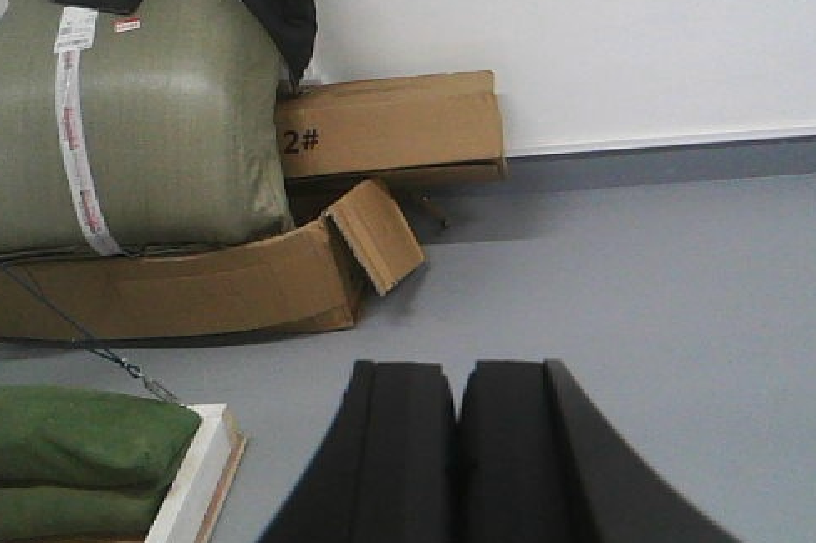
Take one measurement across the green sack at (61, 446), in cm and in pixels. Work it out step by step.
True size ≈ 14.9 cm
Opposite edges: (61, 388), (61, 483)
Size in pixels = 483 − 388 = 95 px
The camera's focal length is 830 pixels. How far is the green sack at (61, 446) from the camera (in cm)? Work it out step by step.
Depth = focal length × true size ÷ size in pixels = 830 × 14.9 ÷ 95 = 130.2 cm
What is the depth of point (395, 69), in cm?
200.2
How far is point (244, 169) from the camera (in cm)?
154.6
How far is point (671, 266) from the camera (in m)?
1.76
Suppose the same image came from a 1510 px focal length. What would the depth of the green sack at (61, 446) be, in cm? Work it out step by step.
Depth = focal length × true size ÷ size in pixels = 1510 × 14.9 ÷ 95 = 236.8 cm
